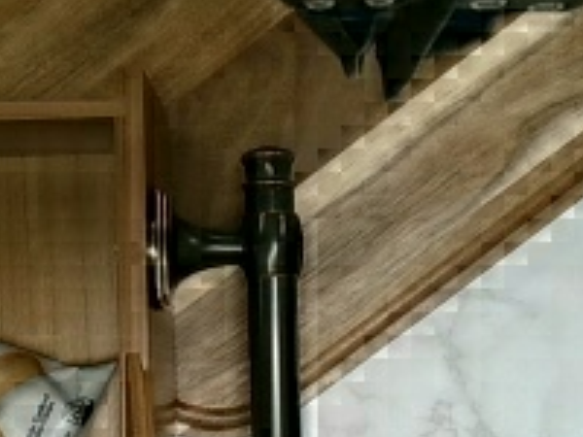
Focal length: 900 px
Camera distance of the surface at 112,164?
I'd say 43.9 cm.
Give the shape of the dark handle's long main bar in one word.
cylindrical
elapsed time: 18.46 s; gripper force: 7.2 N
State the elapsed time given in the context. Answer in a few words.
18.46 s
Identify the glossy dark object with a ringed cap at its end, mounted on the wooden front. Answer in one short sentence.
It is a drawer handle.
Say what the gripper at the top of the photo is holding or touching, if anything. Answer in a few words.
nothing
